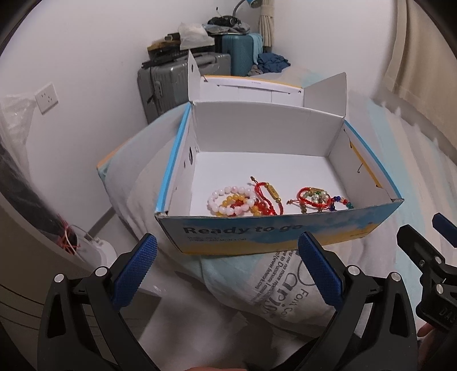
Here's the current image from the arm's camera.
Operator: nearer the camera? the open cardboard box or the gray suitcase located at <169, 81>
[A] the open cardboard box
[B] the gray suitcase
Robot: A
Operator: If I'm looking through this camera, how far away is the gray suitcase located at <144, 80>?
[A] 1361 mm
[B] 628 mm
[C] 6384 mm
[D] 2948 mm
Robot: B
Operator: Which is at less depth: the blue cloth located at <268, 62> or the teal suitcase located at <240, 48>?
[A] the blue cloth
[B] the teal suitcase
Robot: B
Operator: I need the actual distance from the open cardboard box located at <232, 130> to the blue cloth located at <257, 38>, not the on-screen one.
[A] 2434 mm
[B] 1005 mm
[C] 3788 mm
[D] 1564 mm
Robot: B
